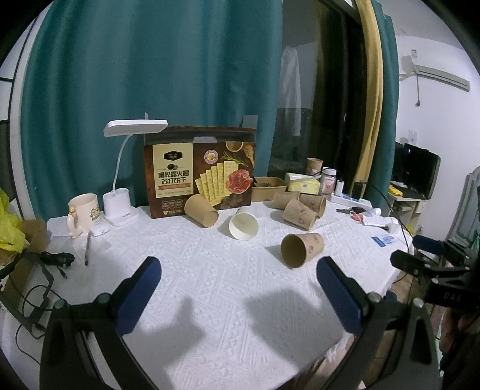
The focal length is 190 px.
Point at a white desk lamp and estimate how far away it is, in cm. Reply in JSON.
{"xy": [120, 211], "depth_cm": 46.2}
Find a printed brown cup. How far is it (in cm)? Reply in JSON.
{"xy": [299, 249], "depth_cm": 37.9}
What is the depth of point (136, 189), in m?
0.56
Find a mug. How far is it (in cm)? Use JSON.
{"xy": [84, 211], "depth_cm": 36.3}
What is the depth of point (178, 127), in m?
0.43
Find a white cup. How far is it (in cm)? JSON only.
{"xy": [244, 224], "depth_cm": 44.3}
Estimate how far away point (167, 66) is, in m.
0.41
